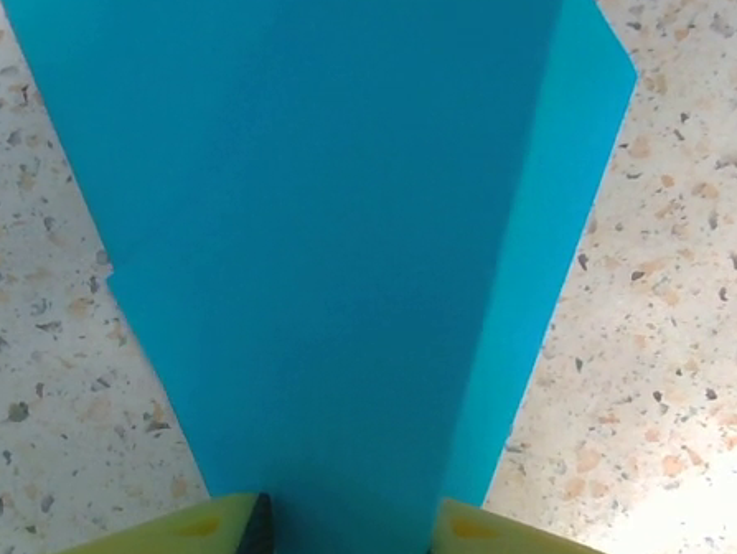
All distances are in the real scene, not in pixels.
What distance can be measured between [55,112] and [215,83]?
0.099 ft

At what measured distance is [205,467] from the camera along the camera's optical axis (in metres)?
0.105

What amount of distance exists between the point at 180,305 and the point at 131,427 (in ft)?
0.074

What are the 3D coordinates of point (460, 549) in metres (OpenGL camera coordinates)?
(0.010, -0.031, -0.072)

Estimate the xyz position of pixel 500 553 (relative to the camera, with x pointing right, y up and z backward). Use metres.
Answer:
(0.015, -0.031, -0.072)

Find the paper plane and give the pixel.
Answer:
[325,193]

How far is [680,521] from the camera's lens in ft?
0.345

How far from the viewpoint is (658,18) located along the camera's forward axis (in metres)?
0.114

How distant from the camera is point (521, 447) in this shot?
0.106m

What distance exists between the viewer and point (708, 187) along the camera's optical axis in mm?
111

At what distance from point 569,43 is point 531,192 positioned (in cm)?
2.6

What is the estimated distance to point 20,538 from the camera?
103mm

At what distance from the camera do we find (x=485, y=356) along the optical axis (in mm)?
106

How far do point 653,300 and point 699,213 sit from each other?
0.055 ft

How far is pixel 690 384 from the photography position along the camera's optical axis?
0.107 meters
